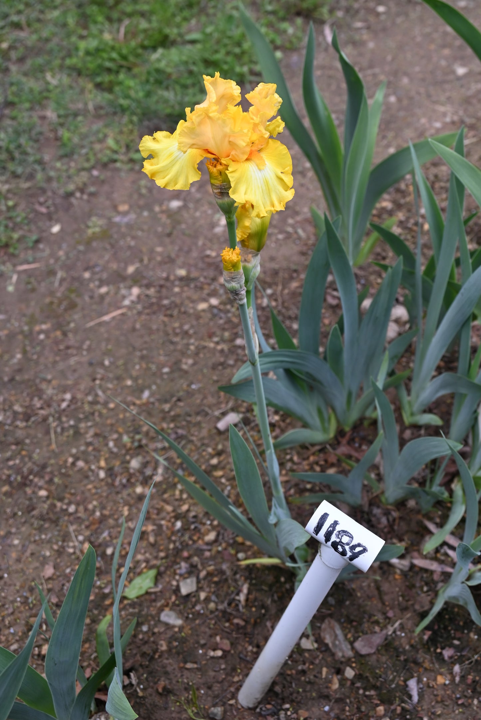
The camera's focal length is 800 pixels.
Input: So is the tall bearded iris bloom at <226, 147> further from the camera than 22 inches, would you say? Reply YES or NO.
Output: YES
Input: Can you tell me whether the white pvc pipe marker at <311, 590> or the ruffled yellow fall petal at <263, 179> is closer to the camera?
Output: the ruffled yellow fall petal
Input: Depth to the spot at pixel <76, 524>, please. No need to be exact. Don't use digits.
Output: fifty-two inches
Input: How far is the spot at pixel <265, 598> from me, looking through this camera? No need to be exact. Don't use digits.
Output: forty-six inches
